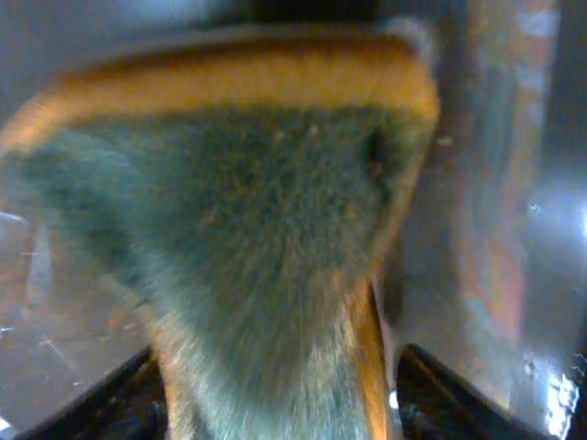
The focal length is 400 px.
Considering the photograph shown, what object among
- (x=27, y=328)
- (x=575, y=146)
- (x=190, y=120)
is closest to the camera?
(x=190, y=120)

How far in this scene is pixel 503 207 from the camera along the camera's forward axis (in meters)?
0.089

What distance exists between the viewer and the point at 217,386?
79 millimetres

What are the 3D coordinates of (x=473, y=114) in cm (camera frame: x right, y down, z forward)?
(3.4, -2.0, 7.6)

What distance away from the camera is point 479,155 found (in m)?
0.081

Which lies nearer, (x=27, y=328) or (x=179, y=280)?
(x=179, y=280)

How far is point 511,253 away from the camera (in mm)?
96

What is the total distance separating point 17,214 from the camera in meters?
0.083

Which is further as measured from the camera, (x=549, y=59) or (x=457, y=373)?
(x=457, y=373)

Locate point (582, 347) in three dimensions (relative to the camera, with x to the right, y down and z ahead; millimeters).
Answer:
(83, 37, 115)

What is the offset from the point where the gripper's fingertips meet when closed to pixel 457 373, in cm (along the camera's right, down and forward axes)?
(5.2, 1.1, 2.4)

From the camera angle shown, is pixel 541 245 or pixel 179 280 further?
pixel 541 245

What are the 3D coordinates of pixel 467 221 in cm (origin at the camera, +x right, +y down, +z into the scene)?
(3.9, 0.0, 8.9)

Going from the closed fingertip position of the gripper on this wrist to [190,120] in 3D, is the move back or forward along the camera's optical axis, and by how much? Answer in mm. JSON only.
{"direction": "back", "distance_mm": 34}

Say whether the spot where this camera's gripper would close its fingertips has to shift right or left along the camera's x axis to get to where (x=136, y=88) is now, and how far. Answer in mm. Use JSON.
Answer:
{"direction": "left", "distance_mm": 22}

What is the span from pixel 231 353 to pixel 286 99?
0.159ft

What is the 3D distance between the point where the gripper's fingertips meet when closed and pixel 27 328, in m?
0.070

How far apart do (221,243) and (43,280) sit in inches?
2.16

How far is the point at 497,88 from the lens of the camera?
0.074 metres

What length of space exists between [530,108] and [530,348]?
0.238 feet

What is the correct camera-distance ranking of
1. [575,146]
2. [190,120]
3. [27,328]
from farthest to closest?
[27,328], [575,146], [190,120]

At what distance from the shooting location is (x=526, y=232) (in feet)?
0.305

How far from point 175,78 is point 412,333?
86 mm

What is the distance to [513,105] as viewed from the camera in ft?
0.250

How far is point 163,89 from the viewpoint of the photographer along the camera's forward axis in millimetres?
60

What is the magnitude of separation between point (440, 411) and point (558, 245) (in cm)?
5.3

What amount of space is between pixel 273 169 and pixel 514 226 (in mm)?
61
